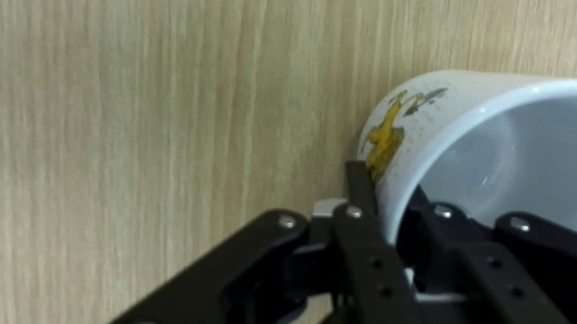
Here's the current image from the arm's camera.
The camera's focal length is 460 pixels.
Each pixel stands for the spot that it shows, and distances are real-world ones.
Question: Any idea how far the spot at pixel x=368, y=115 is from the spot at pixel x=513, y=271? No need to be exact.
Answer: 12 cm

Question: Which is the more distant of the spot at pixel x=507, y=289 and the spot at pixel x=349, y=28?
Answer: The spot at pixel x=349, y=28

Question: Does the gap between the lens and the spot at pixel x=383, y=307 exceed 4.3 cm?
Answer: Yes

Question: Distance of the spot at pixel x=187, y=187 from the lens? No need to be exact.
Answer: 21 cm

